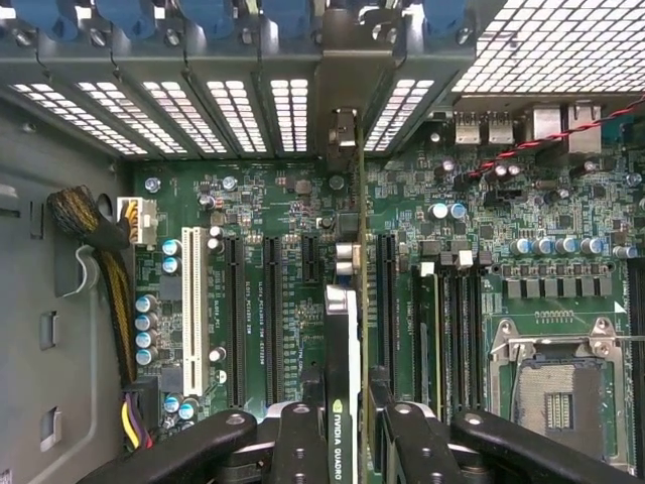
> I'm trying to tell which is farther from the camera, the spot at pixel (515, 61) or the bare CPU socket @ (555, 389).
a) the bare CPU socket @ (555, 389) b) the spot at pixel (515, 61)
a) the bare CPU socket @ (555, 389)
> What's the length of the vector from the bare CPU socket @ (555, 389) to the green motherboard @ (291, 217)?
a) 0.175 m b) 0.263 m
a) 0.175 m
> What's the depth to the green motherboard @ (291, 217)?
a) 0.445 m b) 1.850 m c) 0.218 m d) 0.907 m
c) 0.218 m
> Quick one: depth of the spot at pixel (593, 45)?
a) 0.146 m b) 0.211 m
a) 0.146 m
> Tell me how far into the scene the spot at pixel (264, 91) sits, measured from the camera.
a) 0.049 m b) 0.132 m c) 0.080 m
b) 0.132 m
> Compute the depth of the spot at pixel (561, 371) in camera coordinates.
a) 0.394 m b) 0.218 m c) 0.121 m
b) 0.218 m
> What depth does the camera see the spot at pixel (483, 284) at?
a) 0.220 m b) 0.155 m
a) 0.220 m
